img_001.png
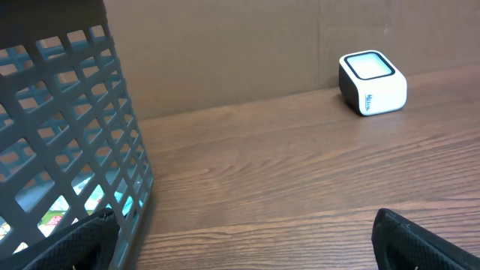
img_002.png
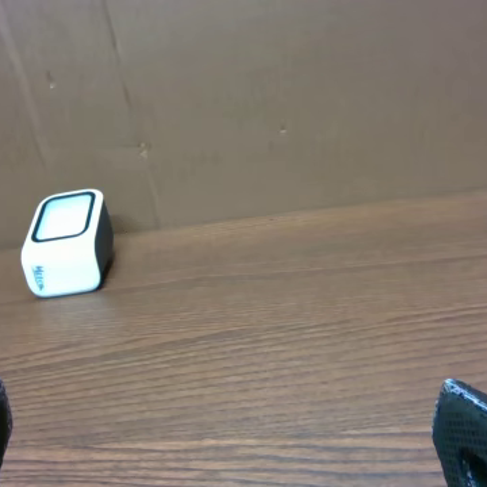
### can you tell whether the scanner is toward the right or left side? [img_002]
left

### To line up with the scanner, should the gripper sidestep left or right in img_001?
right

